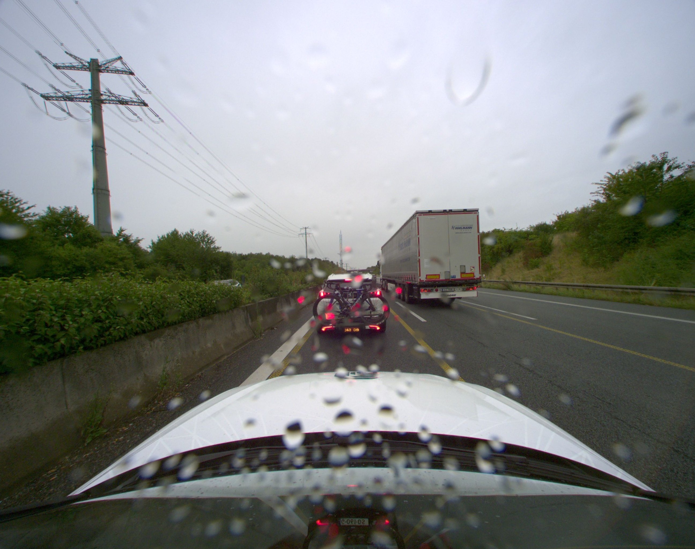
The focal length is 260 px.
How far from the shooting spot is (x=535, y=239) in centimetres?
3556

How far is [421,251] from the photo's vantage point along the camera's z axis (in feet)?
33.8

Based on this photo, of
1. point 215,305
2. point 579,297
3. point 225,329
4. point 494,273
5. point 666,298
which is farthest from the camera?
point 494,273

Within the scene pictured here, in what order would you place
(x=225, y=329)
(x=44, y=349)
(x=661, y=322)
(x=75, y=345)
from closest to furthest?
(x=44, y=349) → (x=75, y=345) → (x=225, y=329) → (x=661, y=322)

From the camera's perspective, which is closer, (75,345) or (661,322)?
(75,345)

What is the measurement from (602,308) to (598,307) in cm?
9

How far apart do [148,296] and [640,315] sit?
1330 centimetres

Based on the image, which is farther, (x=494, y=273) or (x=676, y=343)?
(x=494, y=273)

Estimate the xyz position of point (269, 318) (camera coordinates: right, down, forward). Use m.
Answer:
(-2.45, 1.33, 7.72)

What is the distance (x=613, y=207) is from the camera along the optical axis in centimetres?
2138

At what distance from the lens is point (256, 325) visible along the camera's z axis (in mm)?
6499

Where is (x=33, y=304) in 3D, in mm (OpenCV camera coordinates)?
(-2773, 270, 2262)

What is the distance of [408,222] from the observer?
33.9 feet

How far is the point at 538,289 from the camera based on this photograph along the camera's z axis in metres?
18.0

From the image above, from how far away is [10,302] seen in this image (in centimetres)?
219

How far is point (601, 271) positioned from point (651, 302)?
9840 millimetres

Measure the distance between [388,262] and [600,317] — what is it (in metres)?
12.2

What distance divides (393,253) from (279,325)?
421 inches

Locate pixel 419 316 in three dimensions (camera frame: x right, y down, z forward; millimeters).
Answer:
(2377, 1512, 9197)

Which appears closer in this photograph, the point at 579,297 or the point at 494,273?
the point at 579,297

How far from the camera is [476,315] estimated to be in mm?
9557

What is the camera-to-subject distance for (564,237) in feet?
97.0

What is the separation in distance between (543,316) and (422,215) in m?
5.39
